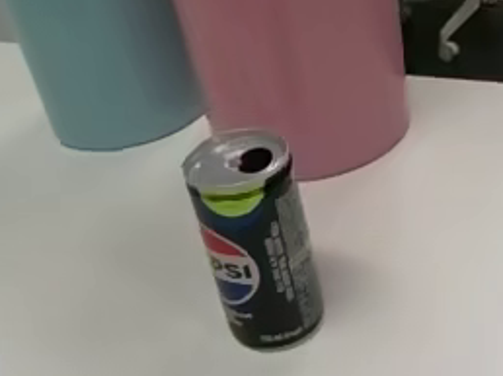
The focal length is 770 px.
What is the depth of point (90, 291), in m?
0.463
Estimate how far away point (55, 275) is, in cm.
48.4
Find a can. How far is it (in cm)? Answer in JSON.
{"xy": [254, 240], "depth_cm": 35.7}
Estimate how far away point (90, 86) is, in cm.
59.4
